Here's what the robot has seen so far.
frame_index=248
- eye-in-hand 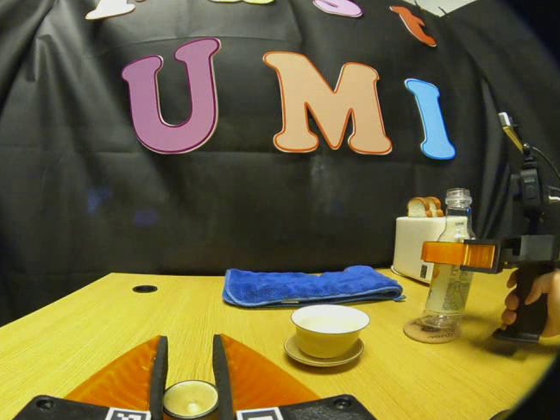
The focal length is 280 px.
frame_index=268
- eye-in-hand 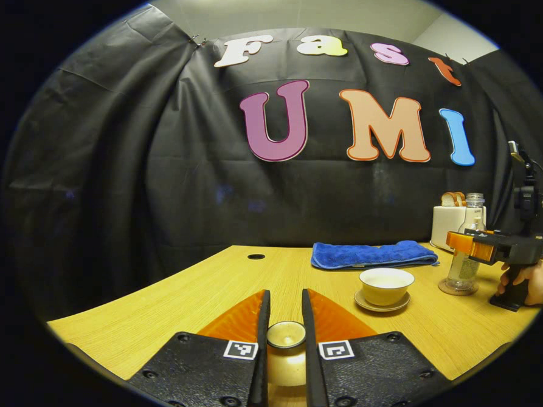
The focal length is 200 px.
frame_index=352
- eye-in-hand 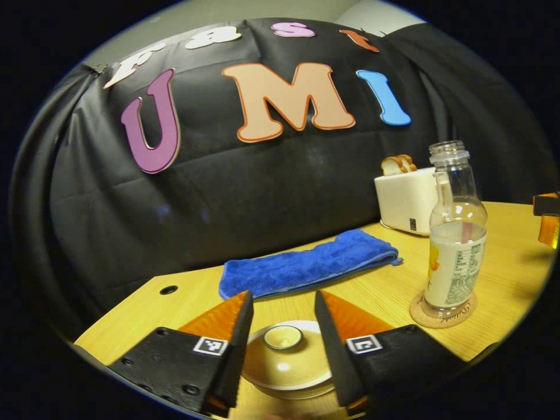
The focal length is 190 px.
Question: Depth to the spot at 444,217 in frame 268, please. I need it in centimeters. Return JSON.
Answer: {"answer_cm": 43.4}

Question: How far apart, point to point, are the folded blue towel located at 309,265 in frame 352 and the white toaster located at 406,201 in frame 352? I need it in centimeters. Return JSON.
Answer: {"answer_cm": 26.6}

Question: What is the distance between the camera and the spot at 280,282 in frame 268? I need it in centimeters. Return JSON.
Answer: {"answer_cm": 36.6}

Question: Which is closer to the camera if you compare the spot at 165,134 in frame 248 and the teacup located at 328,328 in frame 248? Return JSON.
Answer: {"answer": "teacup located at 328,328 in frame 248"}

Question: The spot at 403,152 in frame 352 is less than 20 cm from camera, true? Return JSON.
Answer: {"answer": false}

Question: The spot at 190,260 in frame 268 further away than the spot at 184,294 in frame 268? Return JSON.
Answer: {"answer": true}

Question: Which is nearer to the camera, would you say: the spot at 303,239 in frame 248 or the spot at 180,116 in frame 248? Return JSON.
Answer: {"answer": "spot at 180,116 in frame 248"}

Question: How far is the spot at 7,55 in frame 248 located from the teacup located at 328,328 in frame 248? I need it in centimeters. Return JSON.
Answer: {"answer_cm": 93.3}

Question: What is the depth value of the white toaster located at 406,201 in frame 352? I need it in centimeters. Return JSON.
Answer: {"answer_cm": 34.3}

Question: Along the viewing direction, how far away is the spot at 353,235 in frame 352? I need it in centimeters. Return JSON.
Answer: {"answer_cm": 38.4}

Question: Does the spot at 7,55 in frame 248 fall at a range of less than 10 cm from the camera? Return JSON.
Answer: {"answer": false}

